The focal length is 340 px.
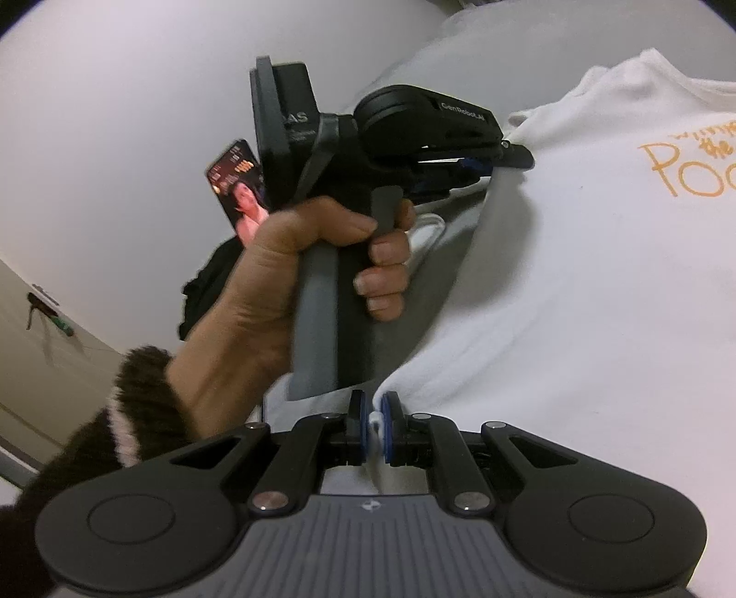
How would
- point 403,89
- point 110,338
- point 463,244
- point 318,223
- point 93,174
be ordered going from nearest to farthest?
point 403,89
point 318,223
point 463,244
point 93,174
point 110,338

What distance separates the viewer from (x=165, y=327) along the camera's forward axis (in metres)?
1.505

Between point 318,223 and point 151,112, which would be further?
point 151,112

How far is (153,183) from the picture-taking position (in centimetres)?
124.4

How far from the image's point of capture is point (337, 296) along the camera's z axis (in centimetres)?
17.2

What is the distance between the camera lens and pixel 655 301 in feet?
0.459

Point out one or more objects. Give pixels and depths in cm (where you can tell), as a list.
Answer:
- white T-shirt (575,285): 18.3 cm
- phone (237,189)

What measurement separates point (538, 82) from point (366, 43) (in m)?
1.687

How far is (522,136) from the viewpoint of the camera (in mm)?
263

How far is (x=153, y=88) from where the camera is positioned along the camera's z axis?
106.9 centimetres

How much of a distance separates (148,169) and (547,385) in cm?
168.1

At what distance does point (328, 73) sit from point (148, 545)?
1.946 metres

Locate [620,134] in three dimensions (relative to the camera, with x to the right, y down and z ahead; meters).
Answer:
(0.217, -0.162, 0.205)

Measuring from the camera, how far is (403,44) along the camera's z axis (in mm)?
1556

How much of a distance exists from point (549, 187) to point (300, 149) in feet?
0.651

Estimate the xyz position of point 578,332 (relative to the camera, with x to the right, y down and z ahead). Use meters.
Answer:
(0.117, 0.006, 0.168)

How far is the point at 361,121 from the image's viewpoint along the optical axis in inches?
5.48

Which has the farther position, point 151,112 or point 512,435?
point 151,112
